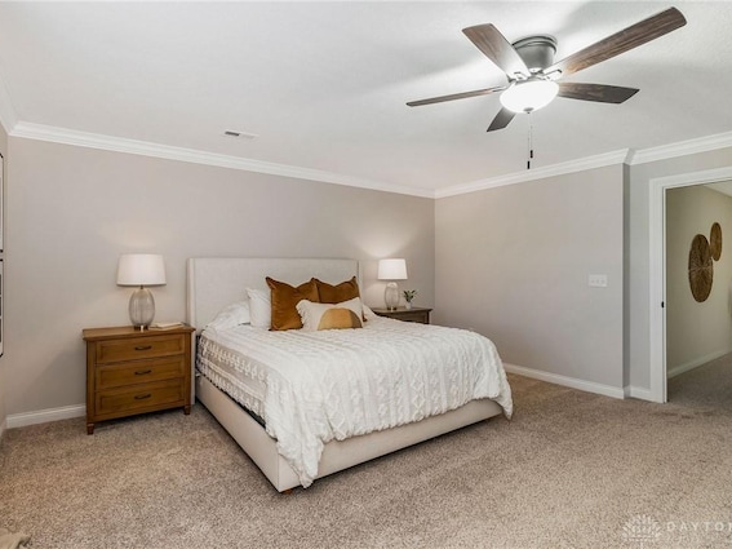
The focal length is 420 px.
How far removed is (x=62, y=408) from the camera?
3412 mm

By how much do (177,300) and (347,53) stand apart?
2.82m

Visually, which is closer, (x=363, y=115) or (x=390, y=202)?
(x=363, y=115)

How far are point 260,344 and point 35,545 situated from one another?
1.57m

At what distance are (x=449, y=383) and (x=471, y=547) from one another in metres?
1.21

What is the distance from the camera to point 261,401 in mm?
2517

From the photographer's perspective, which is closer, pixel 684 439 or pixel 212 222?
pixel 684 439

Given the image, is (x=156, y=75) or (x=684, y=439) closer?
(x=156, y=75)

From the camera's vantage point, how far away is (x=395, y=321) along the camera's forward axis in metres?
4.31

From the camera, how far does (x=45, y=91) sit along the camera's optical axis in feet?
8.67

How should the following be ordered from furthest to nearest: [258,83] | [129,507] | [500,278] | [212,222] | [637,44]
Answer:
[500,278] → [212,222] → [258,83] → [129,507] → [637,44]

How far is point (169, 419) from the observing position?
343cm

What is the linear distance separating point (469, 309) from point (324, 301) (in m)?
2.29

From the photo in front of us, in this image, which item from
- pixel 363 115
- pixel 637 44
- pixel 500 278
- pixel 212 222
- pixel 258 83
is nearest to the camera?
pixel 637 44

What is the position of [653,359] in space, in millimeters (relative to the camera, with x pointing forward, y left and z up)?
(4107, -2767, -821)

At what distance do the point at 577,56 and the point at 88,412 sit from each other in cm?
383

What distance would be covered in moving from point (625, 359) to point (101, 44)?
16.1ft

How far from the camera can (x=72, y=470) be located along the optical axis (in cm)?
253

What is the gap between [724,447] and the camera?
3004 millimetres

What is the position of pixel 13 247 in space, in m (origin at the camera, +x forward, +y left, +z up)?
(3.19, 2.78, 0.21)

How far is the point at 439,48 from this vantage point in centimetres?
220

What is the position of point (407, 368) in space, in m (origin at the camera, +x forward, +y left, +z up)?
(2.80, -0.27, -0.63)

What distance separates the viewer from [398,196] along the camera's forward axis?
5.59 metres
